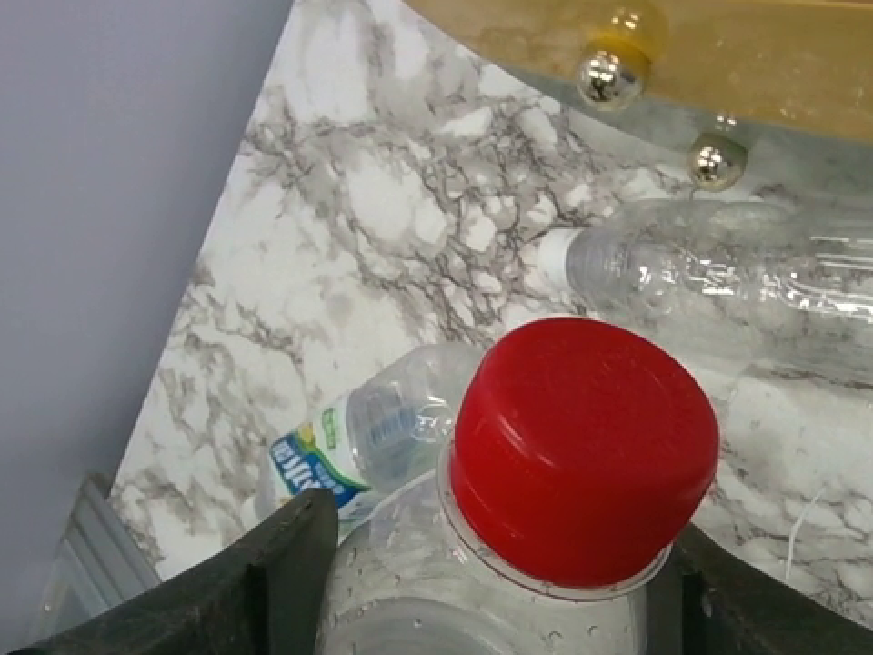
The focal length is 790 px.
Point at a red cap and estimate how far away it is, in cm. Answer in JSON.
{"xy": [586, 426], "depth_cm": 10.3}
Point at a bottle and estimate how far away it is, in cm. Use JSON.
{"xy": [479, 646], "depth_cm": 11.7}
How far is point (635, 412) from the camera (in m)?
0.11
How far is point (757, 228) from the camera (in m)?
0.35
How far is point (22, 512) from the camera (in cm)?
70.0
